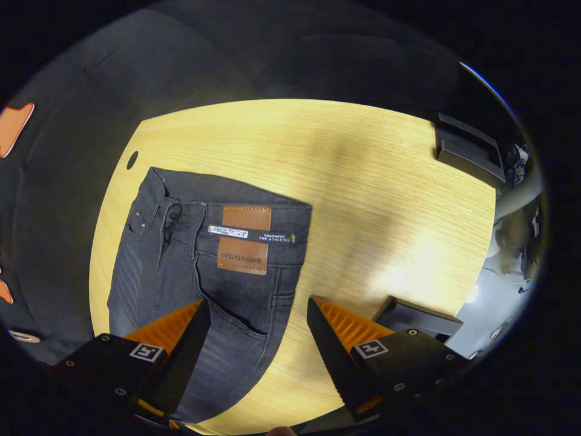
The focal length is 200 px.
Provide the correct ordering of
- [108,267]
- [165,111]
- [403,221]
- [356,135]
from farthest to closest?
[165,111]
[108,267]
[356,135]
[403,221]

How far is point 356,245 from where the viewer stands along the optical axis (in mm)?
129

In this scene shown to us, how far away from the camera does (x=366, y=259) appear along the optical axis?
12.4 centimetres

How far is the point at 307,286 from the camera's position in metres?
0.13

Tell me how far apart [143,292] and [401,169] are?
323mm

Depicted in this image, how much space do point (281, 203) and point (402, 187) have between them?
0.312 feet

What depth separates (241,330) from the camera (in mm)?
133

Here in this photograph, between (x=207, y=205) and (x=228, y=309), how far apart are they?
110mm

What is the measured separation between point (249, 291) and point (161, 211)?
0.15 m

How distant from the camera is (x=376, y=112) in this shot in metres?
0.14

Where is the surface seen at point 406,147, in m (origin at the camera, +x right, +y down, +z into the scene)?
(0.097, -0.063, 0.127)

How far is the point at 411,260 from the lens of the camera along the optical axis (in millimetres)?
113

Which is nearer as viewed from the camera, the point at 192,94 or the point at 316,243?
the point at 316,243

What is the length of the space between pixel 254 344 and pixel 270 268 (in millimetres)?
79

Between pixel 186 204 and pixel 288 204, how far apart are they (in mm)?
111

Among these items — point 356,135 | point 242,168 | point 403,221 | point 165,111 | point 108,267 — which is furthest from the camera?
point 165,111

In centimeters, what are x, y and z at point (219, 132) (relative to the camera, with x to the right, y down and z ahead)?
(-7.8, -11.7, 19.9)

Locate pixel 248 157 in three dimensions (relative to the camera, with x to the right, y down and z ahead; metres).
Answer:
(-0.038, -0.066, 0.175)

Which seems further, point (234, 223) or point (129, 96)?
point (129, 96)

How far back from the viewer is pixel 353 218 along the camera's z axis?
0.436 feet

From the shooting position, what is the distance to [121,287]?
209 millimetres

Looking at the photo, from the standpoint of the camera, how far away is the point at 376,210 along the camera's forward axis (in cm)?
12.8

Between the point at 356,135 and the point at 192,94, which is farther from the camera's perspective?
the point at 192,94
